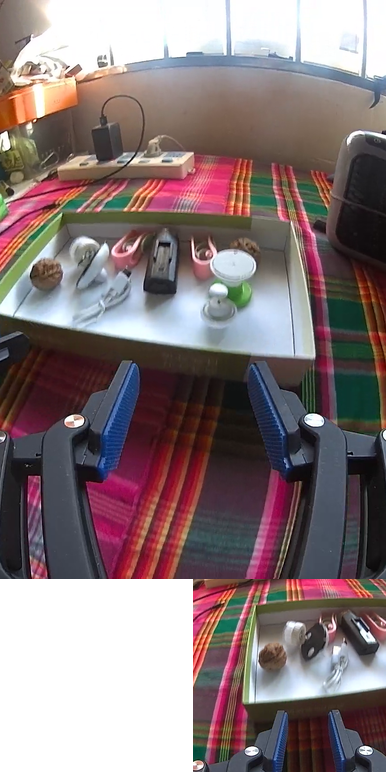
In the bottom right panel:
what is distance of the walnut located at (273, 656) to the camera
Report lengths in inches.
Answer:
6.9in
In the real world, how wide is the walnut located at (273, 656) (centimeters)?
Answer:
2.9cm
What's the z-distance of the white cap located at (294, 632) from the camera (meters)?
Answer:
0.200m
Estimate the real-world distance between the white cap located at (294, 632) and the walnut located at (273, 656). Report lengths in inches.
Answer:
1.7in
